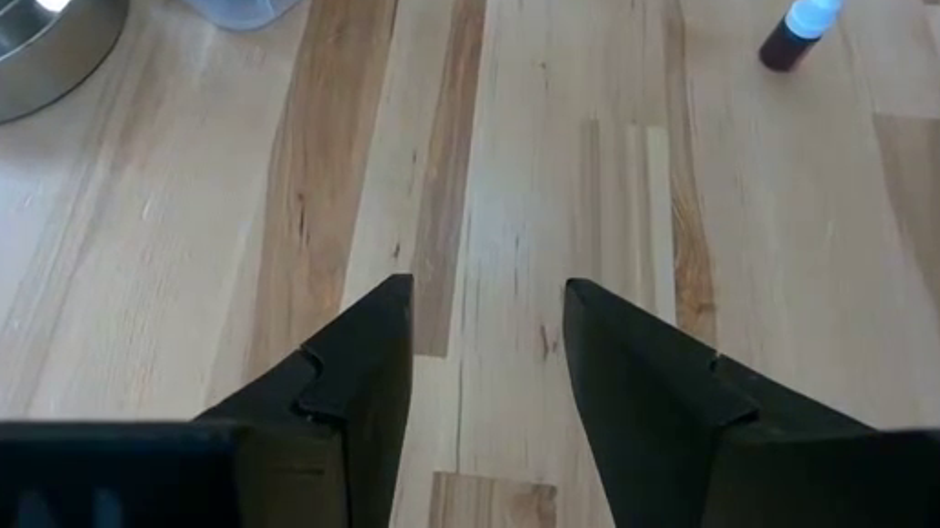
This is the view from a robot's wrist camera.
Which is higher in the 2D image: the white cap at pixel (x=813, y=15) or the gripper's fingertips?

the white cap at pixel (x=813, y=15)

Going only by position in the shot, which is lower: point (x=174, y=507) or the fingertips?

point (x=174, y=507)

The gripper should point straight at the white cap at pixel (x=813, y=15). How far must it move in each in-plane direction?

0.149 metres to the right, 0.046 metres up

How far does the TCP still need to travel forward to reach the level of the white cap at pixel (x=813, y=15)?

0.171 metres

